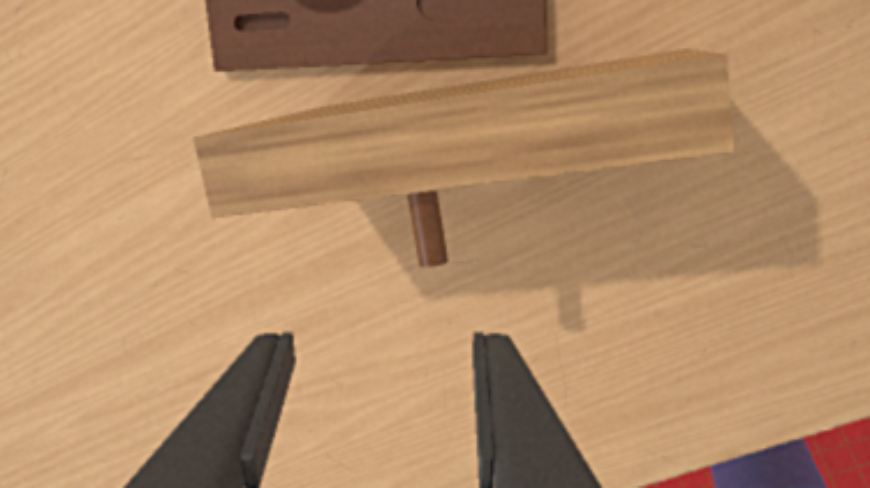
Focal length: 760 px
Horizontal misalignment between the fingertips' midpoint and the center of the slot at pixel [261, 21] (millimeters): 135 millimeters
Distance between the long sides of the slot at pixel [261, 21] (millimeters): 7 millimeters
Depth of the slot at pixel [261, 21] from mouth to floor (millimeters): 6 millimeters
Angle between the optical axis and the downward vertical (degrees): 19 degrees
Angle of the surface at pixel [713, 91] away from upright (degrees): 90 degrees
